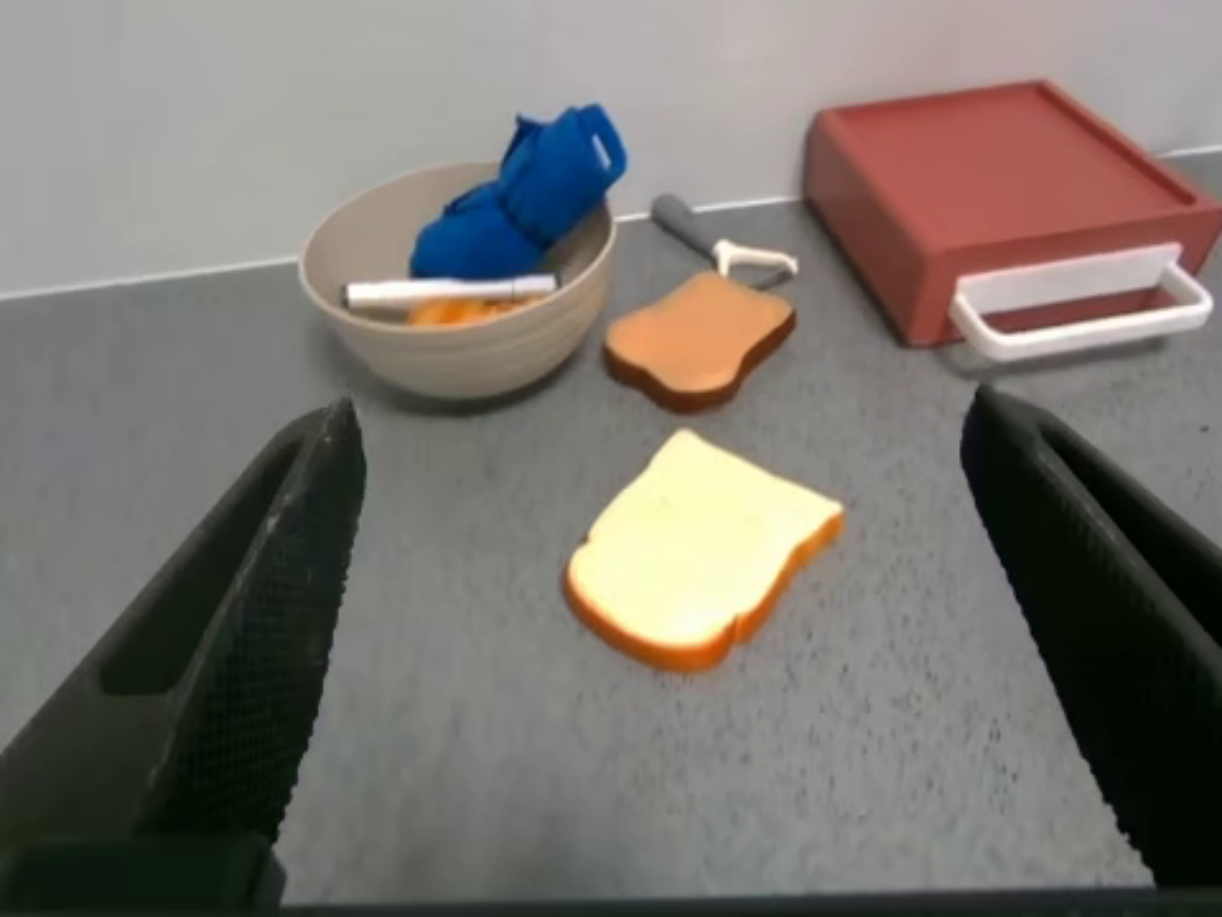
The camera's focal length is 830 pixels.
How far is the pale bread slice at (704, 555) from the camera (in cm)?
45.2
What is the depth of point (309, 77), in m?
0.60
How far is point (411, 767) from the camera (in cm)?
37.6
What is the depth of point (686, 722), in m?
0.38
